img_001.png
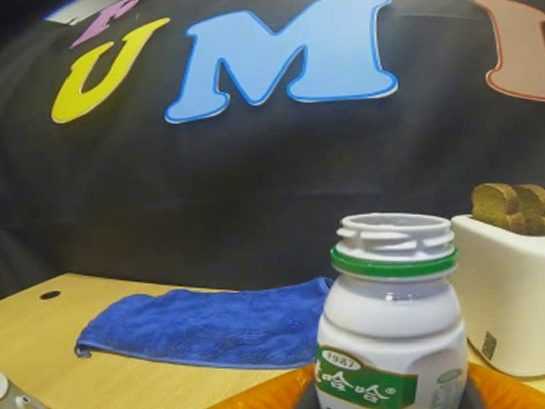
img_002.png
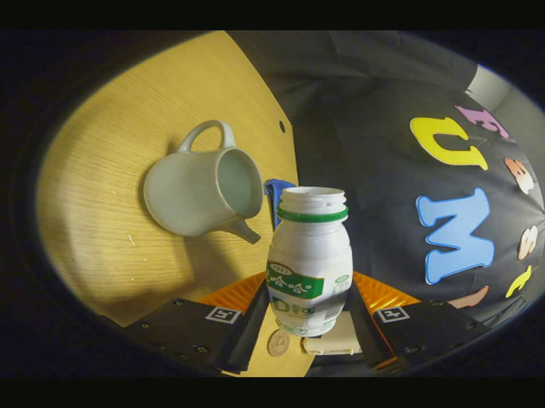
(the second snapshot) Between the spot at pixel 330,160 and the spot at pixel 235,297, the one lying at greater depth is the spot at pixel 330,160.
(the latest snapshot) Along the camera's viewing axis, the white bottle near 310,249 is 9.5 centimeters out.
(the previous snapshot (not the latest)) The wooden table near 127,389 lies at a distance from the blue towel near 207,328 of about 12.3 centimeters.
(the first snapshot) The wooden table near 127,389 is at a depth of 26.4 centimeters.
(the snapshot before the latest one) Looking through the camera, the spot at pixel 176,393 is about 25.6 centimeters away.
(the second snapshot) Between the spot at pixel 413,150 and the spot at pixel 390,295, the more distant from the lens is the spot at pixel 413,150.
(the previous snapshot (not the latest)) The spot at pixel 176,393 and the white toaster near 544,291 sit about 33.1 centimeters from each other.
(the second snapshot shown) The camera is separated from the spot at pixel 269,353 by 19.3 centimeters.
